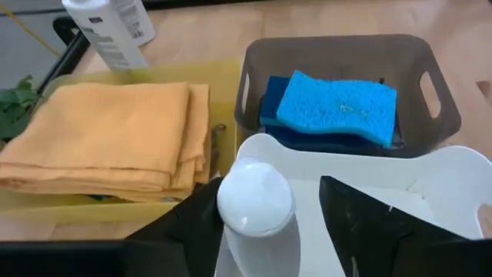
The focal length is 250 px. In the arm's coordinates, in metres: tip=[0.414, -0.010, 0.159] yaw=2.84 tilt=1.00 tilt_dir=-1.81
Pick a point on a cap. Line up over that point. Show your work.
Cap: pixel (255, 195)
Spot straight below the gripper: (271, 184)
Offset right in the picture ≈ -0.006 m
Offset up in the picture ≈ -0.013 m
Picture right, in the arm's axes = (cos(yaw), sin(yaw)) = (cos(2.84), sin(2.84)) = (-0.955, 0.297)
Picture up, in the arm's axes = (-sin(yaw), cos(yaw)) = (-0.297, -0.955)
Move = offset right · picture right + offset up · picture up = -0.006 · (-0.955, 0.297) + (-0.013) · (-0.297, -0.955) = (0.010, 0.011) m
Goal = tip + move = (0.414, -0.010) + (0.010, 0.011) = (0.424, 0.001) m
Length of the move = √(0.010² + 0.011²) = 0.015 m
Lined up to begin with (within 0.02 m)? 0.015 < 0.02, so yes
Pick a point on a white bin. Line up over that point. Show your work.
White bin: pixel (453, 177)
Spot straight below the gripper: (271, 184)
Offset right in the picture ≈ 0.154 m
Offset up in the picture ≈ 0.051 m
Picture right, in the arm's axes = (cos(yaw), sin(yaw)) = (cos(2.84), sin(2.84)) = (-0.955, 0.297)
Picture up, in the arm's axes = (-sin(yaw), cos(yaw)) = (-0.297, -0.955)
Move = offset right · picture right + offset up · picture up = 0.154 · (-0.955, 0.297) + 0.051 · (-0.297, -0.955) = (-0.162, -0.003) m
Goal = tip + move = (0.414, -0.010) + (-0.162, -0.003) = (0.252, -0.013) m
Length of the move = √((-0.162)² + (-0.003)²) = 0.162 m
Lined up to begin with (within 0.02 m)? 0.162 ≥ 0.02, so no
